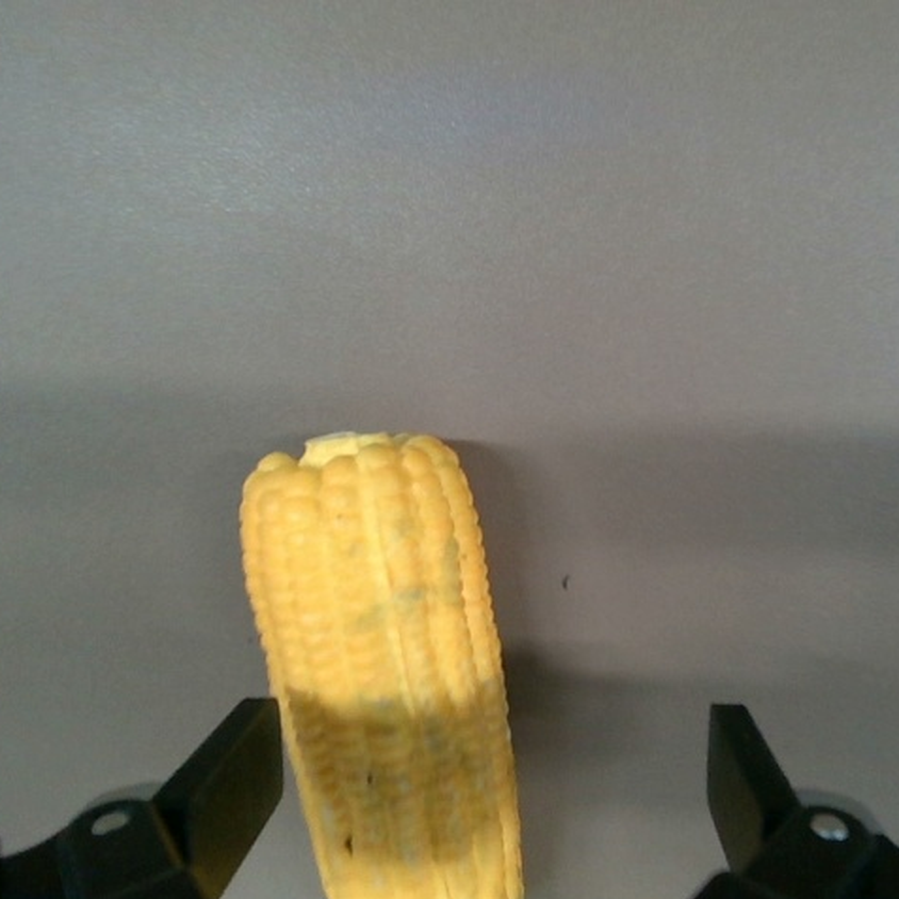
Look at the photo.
Query: What is the Euclidean distance from the gripper fingertips to the corn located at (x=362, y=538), in centimetres?
Result: 5.5 centimetres
